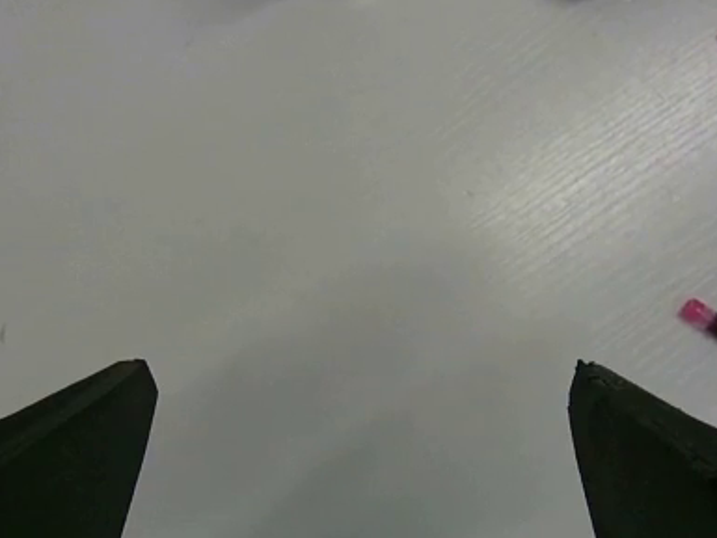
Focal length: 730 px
The distance from the camera to the surface at (207, 319) is 341 millimetres.
Seen from the camera, the surface at (108, 175) lies at a depth of 348 millimetres.
The vector from the surface at (108, 175) to the surface at (442, 231) has a length of 159 millimetres.
From the lens, the surface at (619, 261) is about 313 millimetres away.
From the lens, the surface at (442, 231) is about 325 millimetres away.
Going straight from the surface at (284, 410) to the surface at (311, 127) covers 130 millimetres.
